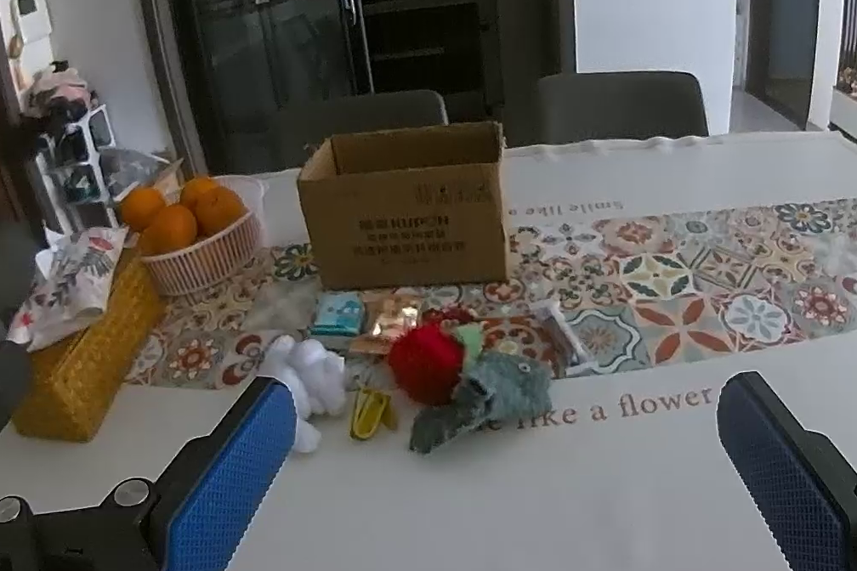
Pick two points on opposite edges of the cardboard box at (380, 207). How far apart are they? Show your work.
True size ≈ 23.0 cm
Endpoints: (302, 212), (503, 201)
Apparent size = √((503 - 302)² + (212 - 201)²) = 201 px
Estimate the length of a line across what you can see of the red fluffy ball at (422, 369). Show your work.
True size ≈ 6.6 cm
Endpoints: (405, 391), (451, 336)
Apparent size = √((451 - 405)² + (391 - 336)²) = 72 px
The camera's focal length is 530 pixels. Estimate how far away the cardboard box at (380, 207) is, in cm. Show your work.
Distance from the camera = focal length × true size / apparent size = 530 × 23.0 / 201 = 60.6 cm
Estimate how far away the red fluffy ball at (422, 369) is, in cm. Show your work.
Distance from the camera = focal length × true size / apparent size = 530 × 6.6 / 72 = 48.6 cm
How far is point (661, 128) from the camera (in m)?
1.024
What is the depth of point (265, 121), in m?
1.875
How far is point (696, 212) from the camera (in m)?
0.733
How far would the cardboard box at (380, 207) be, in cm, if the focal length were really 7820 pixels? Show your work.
Distance from the camera = focal length × true size / apparent size = 7820 × 23.0 / 201 = 894.8 cm
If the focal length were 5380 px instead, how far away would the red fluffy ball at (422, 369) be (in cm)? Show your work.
Distance from the camera = focal length × true size / apparent size = 5380 × 6.6 / 72 = 493.2 cm
